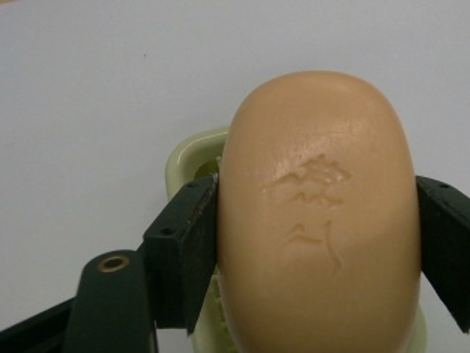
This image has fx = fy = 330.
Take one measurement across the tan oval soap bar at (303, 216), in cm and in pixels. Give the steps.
Real size: about 5.2 cm
Opposite edges: (218, 216), (418, 216)
Size in pixels = 418 - 218 = 200 px
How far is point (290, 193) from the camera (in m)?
0.079
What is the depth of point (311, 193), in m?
0.079
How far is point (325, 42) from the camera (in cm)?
21.8
